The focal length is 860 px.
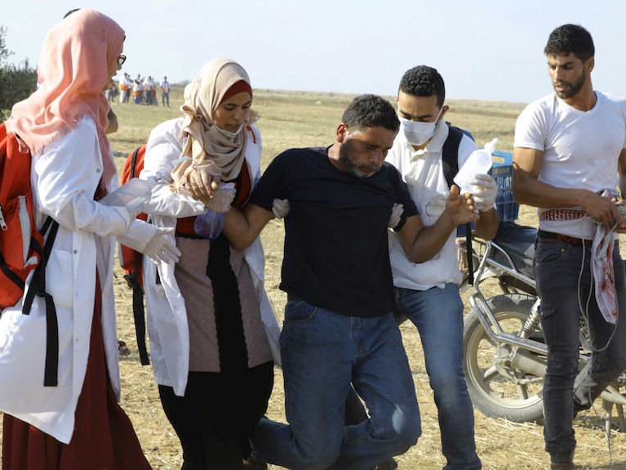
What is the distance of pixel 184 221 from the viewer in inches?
146

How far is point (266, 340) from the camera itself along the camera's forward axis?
3.96 m

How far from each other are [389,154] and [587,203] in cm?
99

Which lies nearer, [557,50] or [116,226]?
[116,226]

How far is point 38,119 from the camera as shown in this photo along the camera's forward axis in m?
3.21

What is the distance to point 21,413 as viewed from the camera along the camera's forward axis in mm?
3305

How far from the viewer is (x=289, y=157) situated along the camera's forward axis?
3886mm

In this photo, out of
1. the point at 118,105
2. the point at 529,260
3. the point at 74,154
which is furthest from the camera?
the point at 118,105

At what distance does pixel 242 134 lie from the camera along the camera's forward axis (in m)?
3.73

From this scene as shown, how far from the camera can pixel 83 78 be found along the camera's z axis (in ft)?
10.5

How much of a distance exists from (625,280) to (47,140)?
2943 mm

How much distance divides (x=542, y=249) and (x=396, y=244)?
0.84m

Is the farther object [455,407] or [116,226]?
[455,407]

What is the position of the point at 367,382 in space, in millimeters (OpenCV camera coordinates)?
(248, 665, 3891)

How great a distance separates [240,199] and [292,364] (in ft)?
2.58

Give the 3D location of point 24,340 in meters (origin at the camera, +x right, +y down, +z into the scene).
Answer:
(-1.09, 0.40, 3.23)

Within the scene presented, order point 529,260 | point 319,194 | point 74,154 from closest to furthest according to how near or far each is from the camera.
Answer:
point 74,154, point 319,194, point 529,260

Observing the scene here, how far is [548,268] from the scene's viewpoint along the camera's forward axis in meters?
4.37

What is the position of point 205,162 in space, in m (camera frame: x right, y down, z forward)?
(-0.44, -0.30, 3.52)

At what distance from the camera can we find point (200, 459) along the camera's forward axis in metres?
3.89

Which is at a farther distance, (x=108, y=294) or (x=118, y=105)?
(x=118, y=105)

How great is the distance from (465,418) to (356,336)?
0.61 metres

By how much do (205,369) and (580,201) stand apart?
6.50 feet
